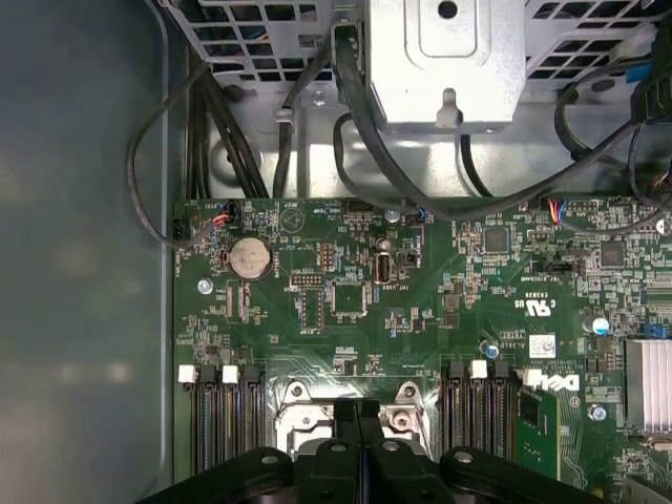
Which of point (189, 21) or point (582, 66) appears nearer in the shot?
point (189, 21)

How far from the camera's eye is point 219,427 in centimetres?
20.5

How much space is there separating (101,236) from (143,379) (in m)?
0.070

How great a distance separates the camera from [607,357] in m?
0.205

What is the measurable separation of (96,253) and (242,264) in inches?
2.68

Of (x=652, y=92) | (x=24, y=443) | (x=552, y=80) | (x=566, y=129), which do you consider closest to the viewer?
(x=24, y=443)

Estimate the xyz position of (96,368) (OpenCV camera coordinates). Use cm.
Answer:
(-8.6, 4.0, 14.9)

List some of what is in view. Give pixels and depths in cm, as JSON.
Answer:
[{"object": "coin battery", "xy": [249, 255], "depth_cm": 20.4}]

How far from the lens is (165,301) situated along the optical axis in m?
0.205

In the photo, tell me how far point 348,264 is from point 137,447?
0.410ft

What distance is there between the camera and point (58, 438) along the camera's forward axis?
12.8cm

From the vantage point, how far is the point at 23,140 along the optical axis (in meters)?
0.115

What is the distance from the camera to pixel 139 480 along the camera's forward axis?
0.589 ft

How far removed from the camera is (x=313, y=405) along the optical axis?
202mm

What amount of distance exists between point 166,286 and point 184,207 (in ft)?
0.133

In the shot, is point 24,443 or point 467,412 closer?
point 24,443

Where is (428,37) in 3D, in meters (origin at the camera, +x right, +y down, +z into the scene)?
(0.030, -0.068, 0.128)

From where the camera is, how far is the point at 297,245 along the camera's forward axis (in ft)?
0.688
